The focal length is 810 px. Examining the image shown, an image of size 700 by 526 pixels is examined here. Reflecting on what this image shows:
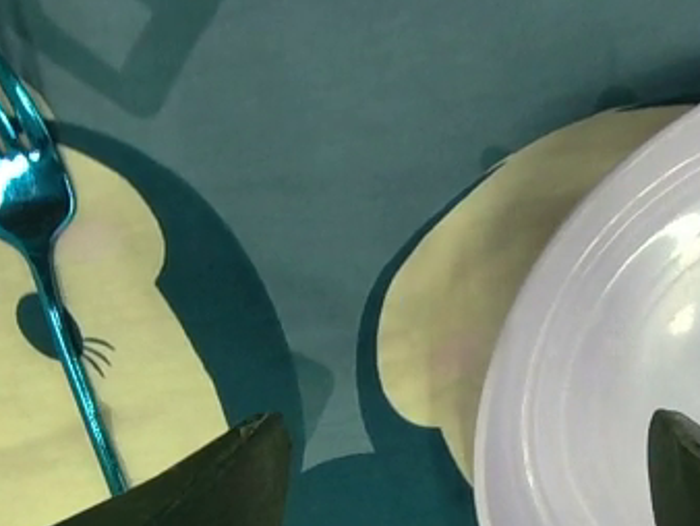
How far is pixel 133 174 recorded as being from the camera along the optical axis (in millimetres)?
206

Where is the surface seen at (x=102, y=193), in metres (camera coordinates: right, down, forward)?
(-0.059, -0.016, 0.208)

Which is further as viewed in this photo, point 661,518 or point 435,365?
point 435,365

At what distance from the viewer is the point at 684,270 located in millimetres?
212

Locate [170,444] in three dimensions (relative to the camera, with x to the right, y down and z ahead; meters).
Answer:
(-0.048, 0.049, 0.224)

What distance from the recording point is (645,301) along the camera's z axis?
21.4 cm

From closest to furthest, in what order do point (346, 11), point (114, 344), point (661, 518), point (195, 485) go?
point (195, 485)
point (661, 518)
point (346, 11)
point (114, 344)

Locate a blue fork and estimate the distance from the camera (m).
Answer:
(25, 228), 0.209 m

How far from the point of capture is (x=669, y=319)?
0.708 feet

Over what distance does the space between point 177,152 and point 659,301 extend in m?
0.13

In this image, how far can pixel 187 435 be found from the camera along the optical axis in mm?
224

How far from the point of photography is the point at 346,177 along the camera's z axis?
0.21 metres

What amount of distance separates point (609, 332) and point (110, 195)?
13.4 centimetres

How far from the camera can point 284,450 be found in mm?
149

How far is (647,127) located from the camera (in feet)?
0.67

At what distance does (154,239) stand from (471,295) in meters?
0.08

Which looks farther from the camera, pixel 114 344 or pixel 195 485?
pixel 114 344

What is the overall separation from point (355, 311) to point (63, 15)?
9.6cm
